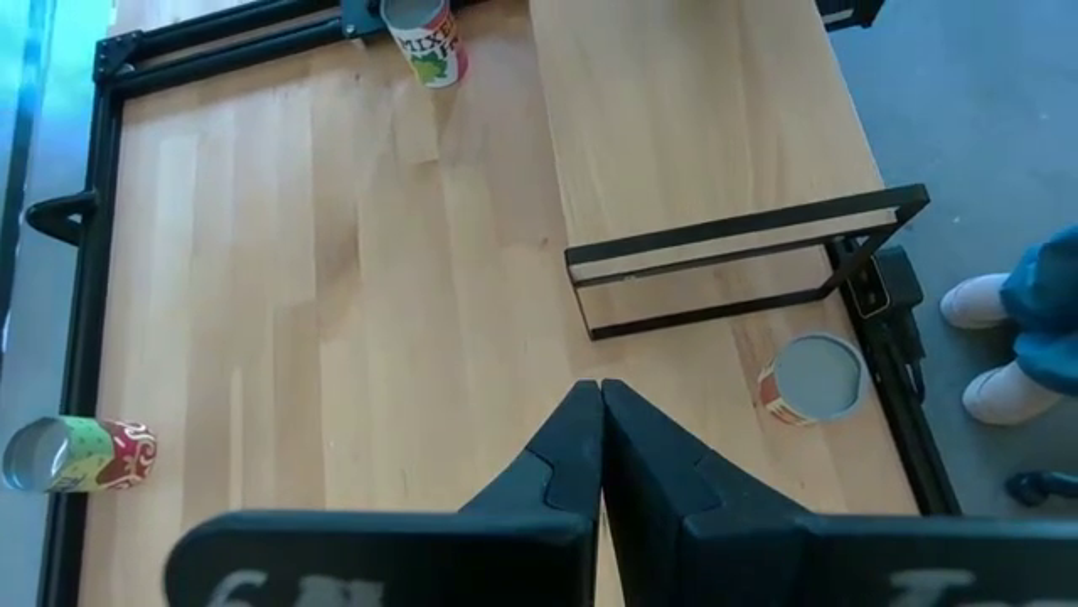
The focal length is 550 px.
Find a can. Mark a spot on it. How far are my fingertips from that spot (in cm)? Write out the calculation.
Where the fingertips would meet: pixel (594, 405), depth ≈ 11.0 cm
Can: pixel (69, 454), depth ≈ 44.2 cm
Forward = object depth - fingertip depth = 44.2 - 11.0 = 33.2 cm
Right of the fingertips ≈ -39.9 cm
Down from the fingertips ≈ 9.9 cm
Distance = √(forward² + right² + down²) = √(33.2² + (-39.9)² + 9.9²) = 52.8 cm
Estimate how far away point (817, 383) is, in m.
0.39
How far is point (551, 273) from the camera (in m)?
0.51
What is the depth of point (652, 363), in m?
0.47
